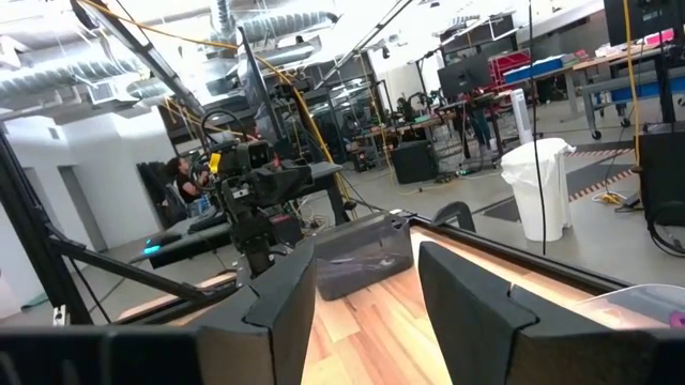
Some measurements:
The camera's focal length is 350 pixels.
Along the camera's viewing axis, the point at <262, 264> is 0.74 m out.
Between the point at <592, 160> and the point at <460, 112>, the one that lies farther from the camera is the point at <460, 112>.
The estimated depth of the point at <164, 68> from the camera is 3.48 m.
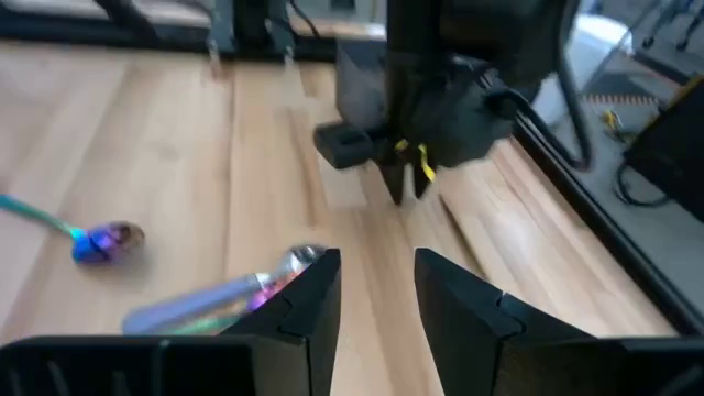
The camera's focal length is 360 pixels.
Along the camera's viewing axis, the point at <173, 129> is 0.40 m out.
Between the point at <350, 221> and the point at <300, 101>, the one that lies farther from the camera is the point at <300, 101>.
The estimated depth of the point at <461, 228> from the camera is 0.37 m.
